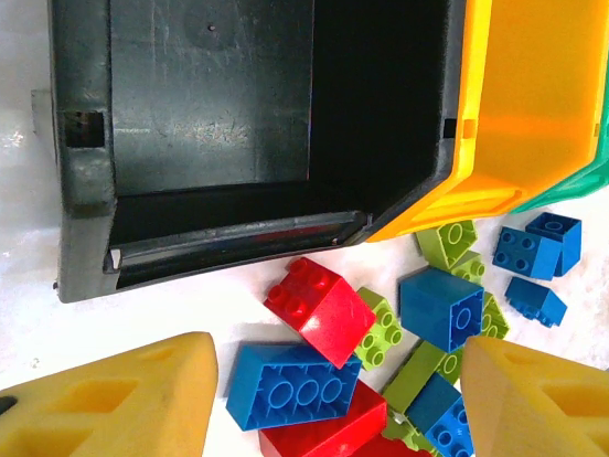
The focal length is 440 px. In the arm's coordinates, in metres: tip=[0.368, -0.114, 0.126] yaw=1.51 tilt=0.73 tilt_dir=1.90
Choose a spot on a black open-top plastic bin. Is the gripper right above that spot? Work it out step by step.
Black open-top plastic bin: at (250, 103)
Spot straight below the gripper: (206, 267)
Gap right in the image ~ 0.038 m
Gap up in the image ~ 0.055 m
Image right, in the arm's axes = (cos(yaw), sin(yaw)) = (cos(1.51), sin(1.51)) = (0.061, 0.998)
Image up, in the arm's axes = (-sin(yaw), cos(yaw)) = (-0.998, 0.061)
Move = gap right * image right + gap up * image up = 0.038 * (0.061, 0.998) + 0.055 * (-0.998, 0.061) = (-0.053, 0.041) m
New position = tip + move = (0.368, -0.114) + (-0.053, 0.041) = (0.315, -0.073) m
Length of the move = sqrt((-0.053)**2 + 0.041**2) = 0.067 m
Lined up (within 0.02 m)? 0.067 >= 0.02, so no
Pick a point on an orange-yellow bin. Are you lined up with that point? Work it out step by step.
Orange-yellow bin: at (533, 70)
Spot straight below the gripper: (206, 267)
Gap right in the image ~ 0.192 m
Gap up in the image ~ 0.077 m
Image right, in the arm's axes = (cos(yaw), sin(yaw)) = (cos(1.51), sin(1.51)) = (0.061, 0.998)
Image up, in the arm's axes = (-sin(yaw), cos(yaw)) = (-0.998, 0.061)
Move = gap right * image right + gap up * image up = 0.192 * (0.061, 0.998) + 0.077 * (-0.998, 0.061) = (-0.065, 0.196) m
New position = tip + move = (0.368, -0.114) + (-0.065, 0.196) = (0.303, 0.082) m
Length of the move = sqrt((-0.065)**2 + 0.196**2) = 0.206 m
Lined up (within 0.02 m)? 0.206 >= 0.02, so no
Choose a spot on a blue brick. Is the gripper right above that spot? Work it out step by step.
Blue brick: at (285, 384)
Spot straight below the gripper: (206, 267)
Gap right in the image ~ 0.045 m
Gap up in the image ~ -0.075 m
Image right, in the arm's axes = (cos(yaw), sin(yaw)) = (cos(1.51), sin(1.51)) = (0.061, 0.998)
Image up, in the arm's axes = (-sin(yaw), cos(yaw)) = (-0.998, 0.061)
Move = gap right * image right + gap up * image up = 0.045 * (0.061, 0.998) + (-0.075) * (-0.998, 0.061) = (0.078, 0.040) m
New position = tip + move = (0.368, -0.114) + (0.078, 0.040) = (0.446, -0.074) m
Length of the move = sqrt(0.078**2 + 0.040**2) = 0.088 m
Lined up (within 0.02 m)? 0.088 >= 0.02, so no
